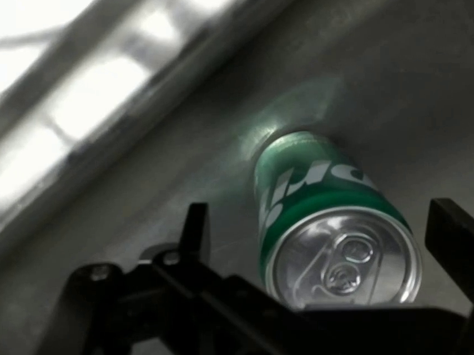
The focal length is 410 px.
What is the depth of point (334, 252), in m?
0.139
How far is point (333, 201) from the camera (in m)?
0.136
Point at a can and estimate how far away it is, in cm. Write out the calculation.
Pixel: (340, 257)
Endpoints: (259, 222), (400, 214)
Apparent size = √((400 - 259)² + (222 - 214)²) = 141 px
Real size ≈ 5.1 cm
Distance from the camera = focal length × real size / apparent size = 410 × 5.1 / 141 = 14.8 cm
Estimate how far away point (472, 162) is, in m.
0.233
